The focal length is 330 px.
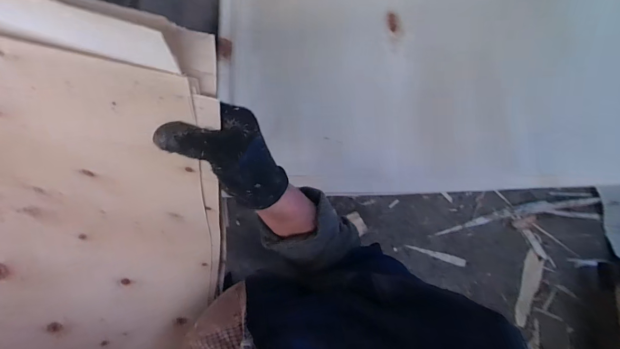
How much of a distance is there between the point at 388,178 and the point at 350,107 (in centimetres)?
14.5

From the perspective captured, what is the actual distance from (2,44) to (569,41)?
3.580ft

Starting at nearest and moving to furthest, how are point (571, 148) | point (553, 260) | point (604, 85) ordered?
point (604, 85) → point (571, 148) → point (553, 260)

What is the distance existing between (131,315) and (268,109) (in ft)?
1.287

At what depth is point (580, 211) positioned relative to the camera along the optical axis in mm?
1256

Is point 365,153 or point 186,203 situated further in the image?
point 365,153

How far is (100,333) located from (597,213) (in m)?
1.629

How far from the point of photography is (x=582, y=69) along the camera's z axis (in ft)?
2.640

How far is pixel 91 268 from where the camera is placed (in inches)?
19.07

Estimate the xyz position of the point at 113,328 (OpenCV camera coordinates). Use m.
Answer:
(-0.290, 0.227, 0.483)

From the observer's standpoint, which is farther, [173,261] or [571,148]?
[571,148]

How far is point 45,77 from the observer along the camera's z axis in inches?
10.02

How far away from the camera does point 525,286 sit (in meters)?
1.260

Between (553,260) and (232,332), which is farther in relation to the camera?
(553,260)

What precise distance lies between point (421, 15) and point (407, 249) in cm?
96.7

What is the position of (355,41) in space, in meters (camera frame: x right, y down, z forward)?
(0.084, -0.245, 0.604)

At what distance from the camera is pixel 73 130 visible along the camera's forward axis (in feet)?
0.981

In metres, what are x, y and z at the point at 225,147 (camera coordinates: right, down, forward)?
(-0.075, -0.024, 0.291)

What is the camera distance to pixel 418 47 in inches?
23.00

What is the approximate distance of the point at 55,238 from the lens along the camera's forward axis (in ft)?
1.510

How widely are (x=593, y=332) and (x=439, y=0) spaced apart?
132.6 cm

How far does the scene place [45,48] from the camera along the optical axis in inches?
9.27

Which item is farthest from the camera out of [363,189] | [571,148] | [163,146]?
[571,148]
